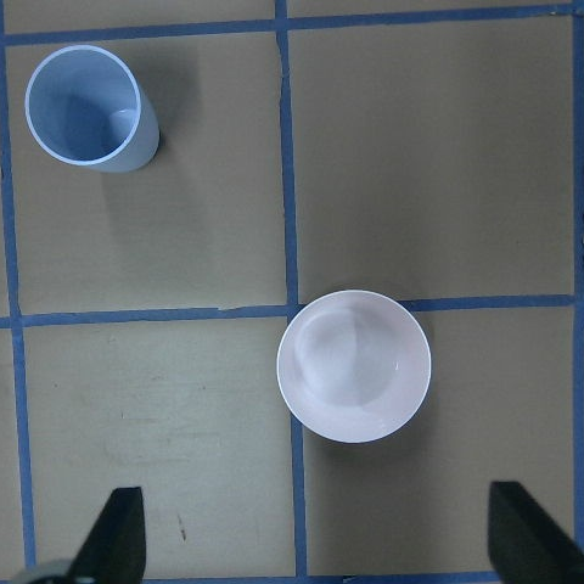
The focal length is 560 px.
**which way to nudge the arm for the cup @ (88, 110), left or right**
left

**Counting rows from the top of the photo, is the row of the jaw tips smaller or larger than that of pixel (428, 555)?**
smaller

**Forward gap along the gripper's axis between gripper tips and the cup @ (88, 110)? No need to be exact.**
32 centimetres

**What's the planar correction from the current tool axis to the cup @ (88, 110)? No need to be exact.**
left: 16 centimetres, up: 18 centimetres

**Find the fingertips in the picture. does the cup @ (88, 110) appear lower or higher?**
higher

